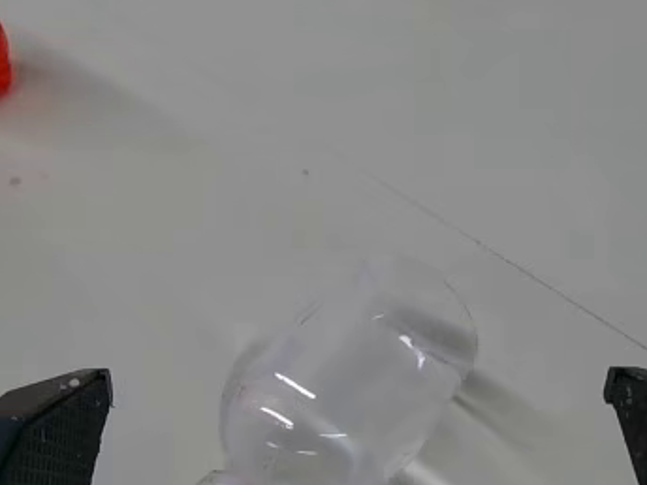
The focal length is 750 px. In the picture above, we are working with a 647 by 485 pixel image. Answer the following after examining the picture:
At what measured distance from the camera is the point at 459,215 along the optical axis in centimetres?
36.9

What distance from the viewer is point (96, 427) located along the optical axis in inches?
3.70

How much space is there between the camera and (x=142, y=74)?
44.5cm

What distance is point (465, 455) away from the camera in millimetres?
275

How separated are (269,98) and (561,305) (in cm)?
20.2

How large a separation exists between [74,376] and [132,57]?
395mm

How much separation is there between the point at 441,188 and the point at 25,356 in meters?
0.214

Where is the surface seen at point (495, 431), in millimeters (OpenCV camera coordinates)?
(66, 73, 282)

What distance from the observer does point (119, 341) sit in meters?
0.308

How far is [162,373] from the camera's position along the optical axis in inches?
11.66

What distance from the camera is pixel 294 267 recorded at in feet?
1.116

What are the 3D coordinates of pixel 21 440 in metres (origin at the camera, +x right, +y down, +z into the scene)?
(-0.030, 0.020, 0.070)

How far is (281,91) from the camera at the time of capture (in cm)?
43.6

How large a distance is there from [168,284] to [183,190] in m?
0.064

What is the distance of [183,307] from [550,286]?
0.538 feet

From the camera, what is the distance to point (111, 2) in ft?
1.635

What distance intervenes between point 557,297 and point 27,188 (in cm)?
26.4

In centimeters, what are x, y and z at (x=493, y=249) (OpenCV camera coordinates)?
(7.9, 0.4, 35.3)
